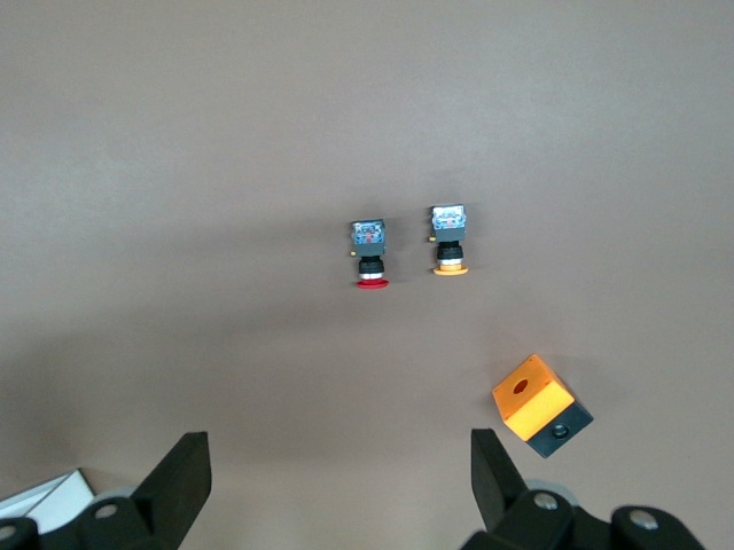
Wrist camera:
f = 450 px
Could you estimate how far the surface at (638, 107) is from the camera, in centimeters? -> 46.5 cm.
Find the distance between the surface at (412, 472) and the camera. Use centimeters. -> 58.8 cm.
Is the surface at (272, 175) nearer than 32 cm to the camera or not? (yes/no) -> No.
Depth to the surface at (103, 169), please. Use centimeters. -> 52.8 cm.
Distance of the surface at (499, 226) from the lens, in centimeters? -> 50.6 cm.
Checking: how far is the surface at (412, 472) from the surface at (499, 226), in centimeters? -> 34.1 cm.
